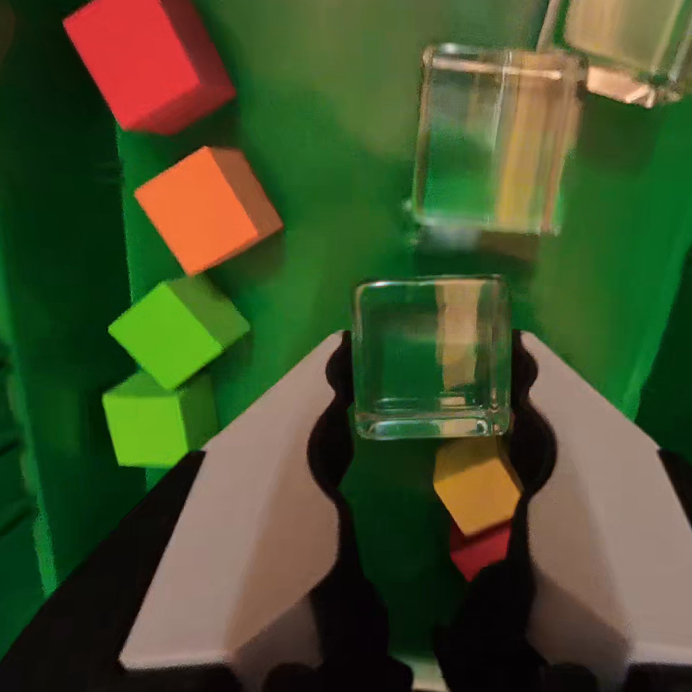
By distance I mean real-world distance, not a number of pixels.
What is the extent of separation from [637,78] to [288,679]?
13.8 centimetres

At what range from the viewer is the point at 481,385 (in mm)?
124

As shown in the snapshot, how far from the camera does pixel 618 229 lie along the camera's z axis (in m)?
0.16

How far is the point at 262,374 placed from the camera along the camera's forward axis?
0.20 meters

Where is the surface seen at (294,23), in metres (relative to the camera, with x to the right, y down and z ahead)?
(-0.011, -0.090, 0.165)

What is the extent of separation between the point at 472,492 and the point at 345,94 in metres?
0.13

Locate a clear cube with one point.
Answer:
[431,356]

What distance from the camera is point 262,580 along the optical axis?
0.234ft

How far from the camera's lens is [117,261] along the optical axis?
192mm

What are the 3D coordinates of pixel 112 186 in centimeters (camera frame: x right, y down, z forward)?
(-6.8, -4.8, 18.6)

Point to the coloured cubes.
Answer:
(188,206)

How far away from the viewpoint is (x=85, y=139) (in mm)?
173

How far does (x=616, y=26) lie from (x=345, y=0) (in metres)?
0.08

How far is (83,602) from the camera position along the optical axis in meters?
0.07

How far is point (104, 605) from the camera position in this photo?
0.07 metres
